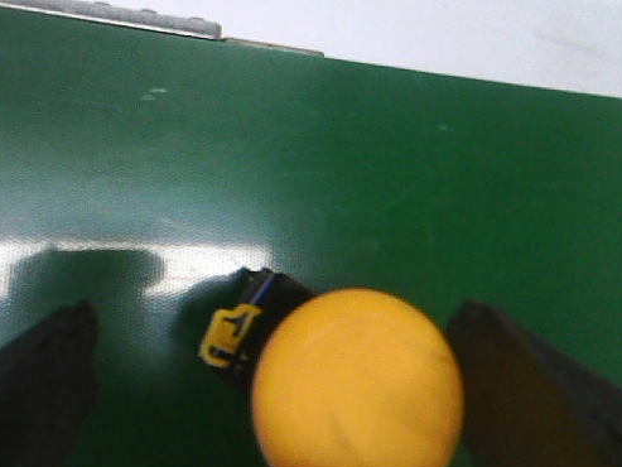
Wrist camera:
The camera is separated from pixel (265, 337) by 17 centimeters.
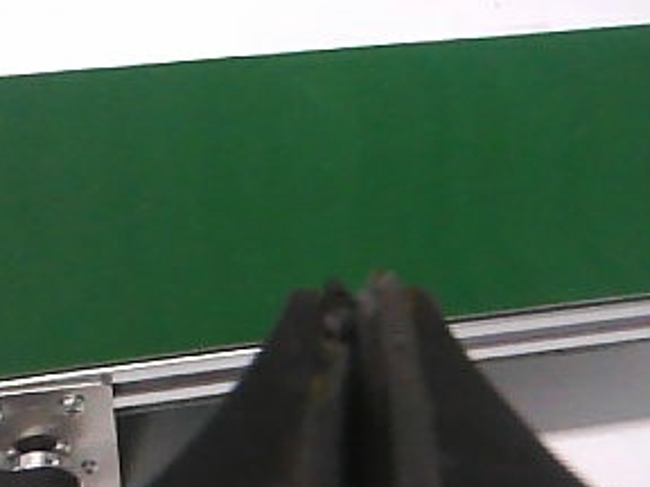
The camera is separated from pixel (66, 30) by 58 centimeters.
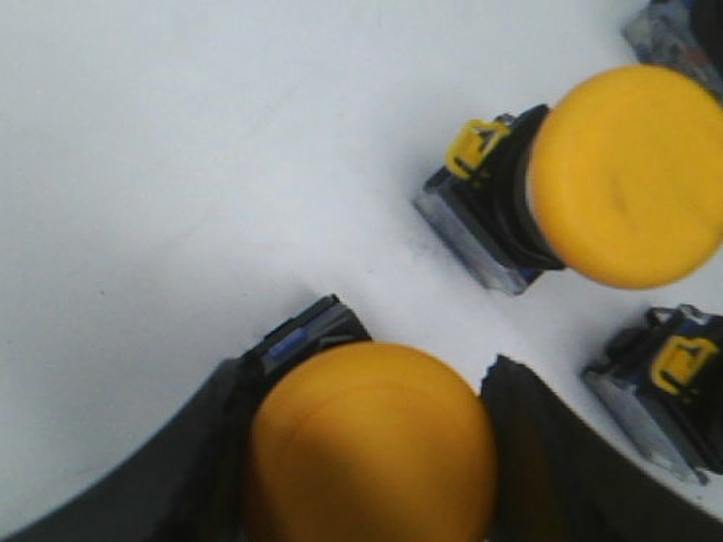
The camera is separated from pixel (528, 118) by 15 centimeters.
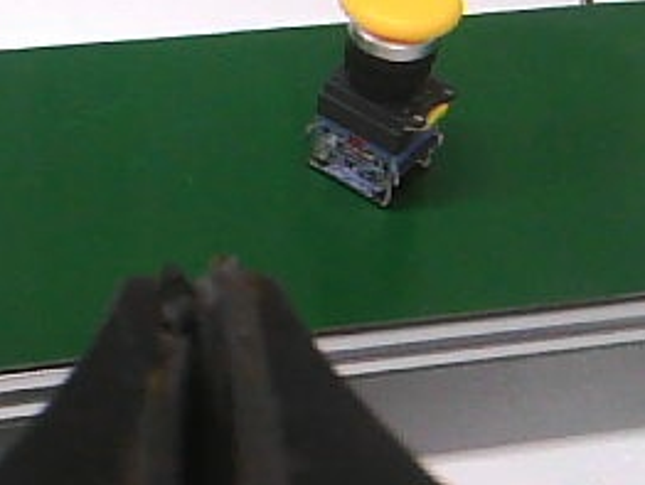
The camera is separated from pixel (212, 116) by 43 centimeters.
